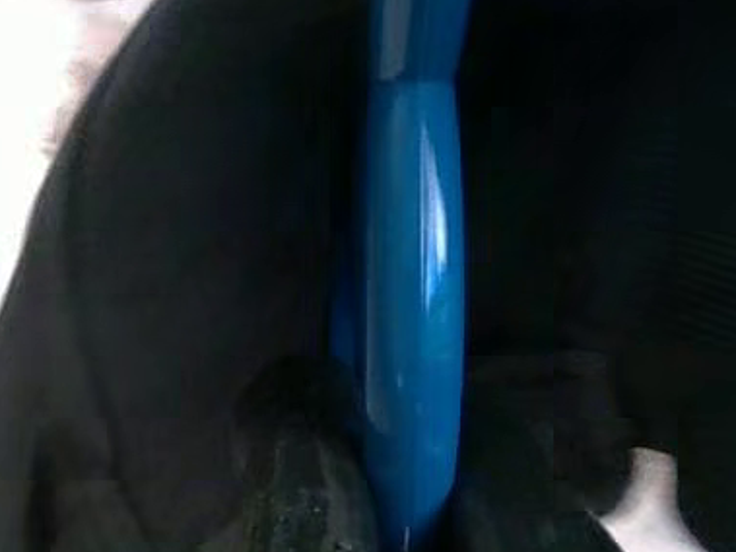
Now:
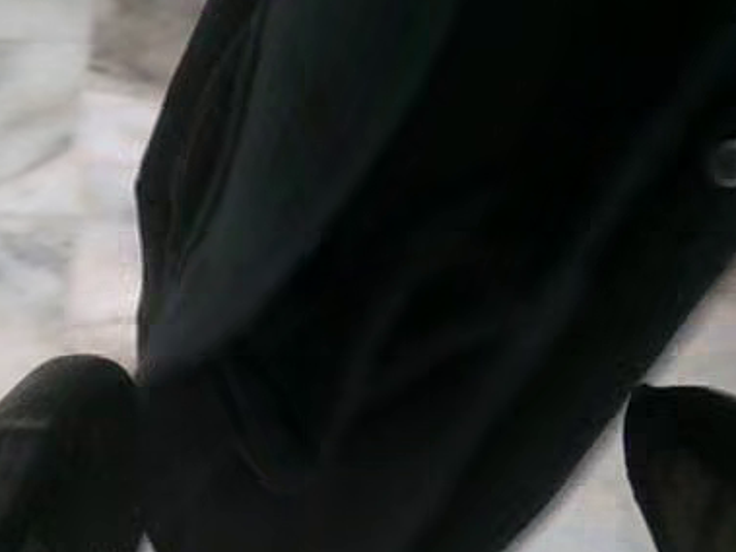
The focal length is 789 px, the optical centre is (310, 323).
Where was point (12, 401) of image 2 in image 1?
on the gripper
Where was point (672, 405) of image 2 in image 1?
on the gripper
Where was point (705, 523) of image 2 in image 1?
on the gripper
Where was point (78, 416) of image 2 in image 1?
on the gripper
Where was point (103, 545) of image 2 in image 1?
on the gripper
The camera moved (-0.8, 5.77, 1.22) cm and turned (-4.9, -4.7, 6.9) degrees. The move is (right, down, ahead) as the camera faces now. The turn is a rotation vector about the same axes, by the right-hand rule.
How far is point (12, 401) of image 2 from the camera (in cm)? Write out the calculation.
Same point in image 1: it moves with the camera, so can't triangulate
Estimated depth ~ 8.2 cm
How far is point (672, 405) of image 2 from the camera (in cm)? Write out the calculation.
Same point in image 1: it moves with the camera, so can't triangulate
Estimated depth ~ 8.9 cm
